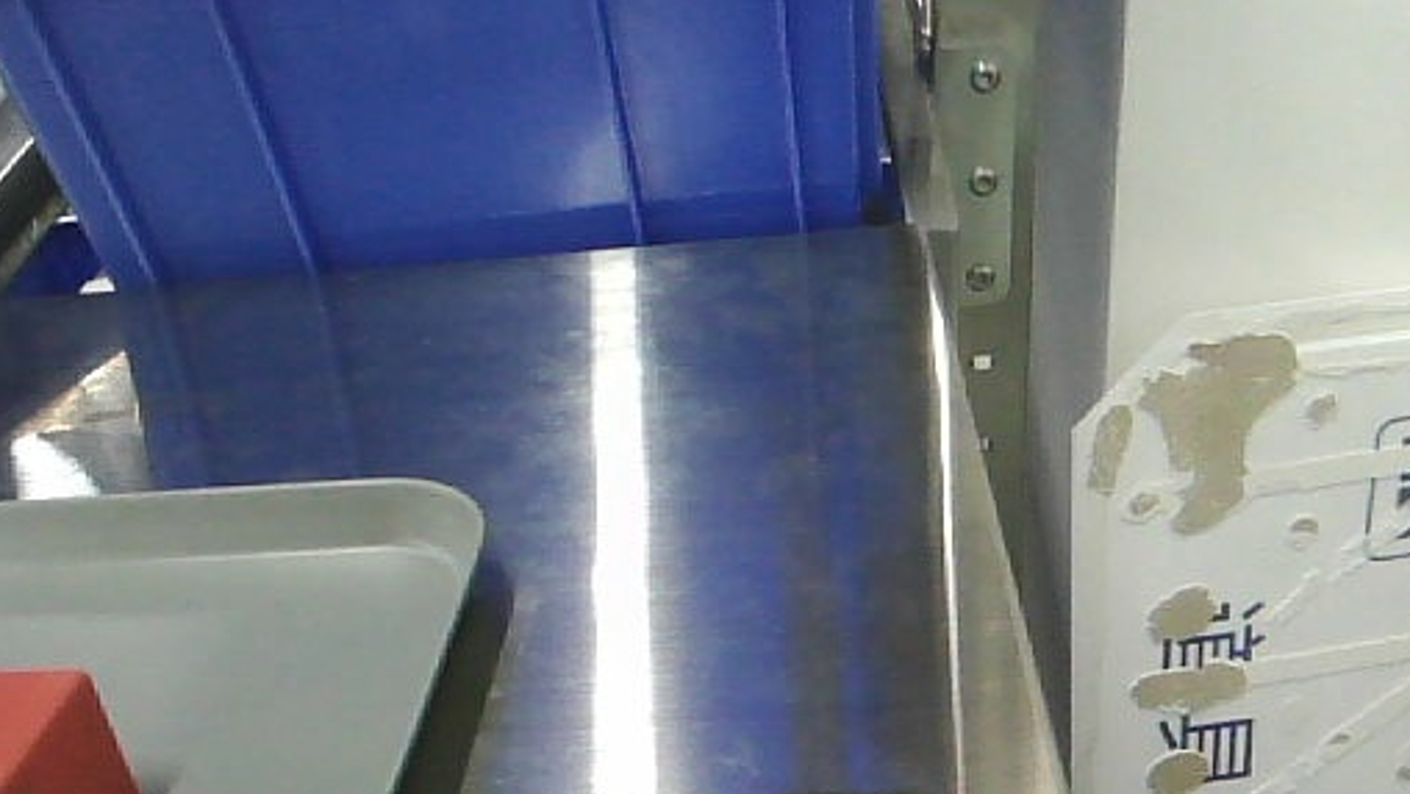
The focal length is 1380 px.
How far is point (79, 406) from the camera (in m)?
0.461
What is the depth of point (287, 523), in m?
0.357
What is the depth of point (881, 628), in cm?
31.3
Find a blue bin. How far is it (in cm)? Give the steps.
Position in the image: (262, 87)
Edge pixels: (12, 93), (875, 93)
Span in pixels = 875 − 12 = 863 px
True span ≈ 31.6 cm
Depth = focal length × true span / span in pixels = 1380 × 31.6 / 863 = 50.5 cm
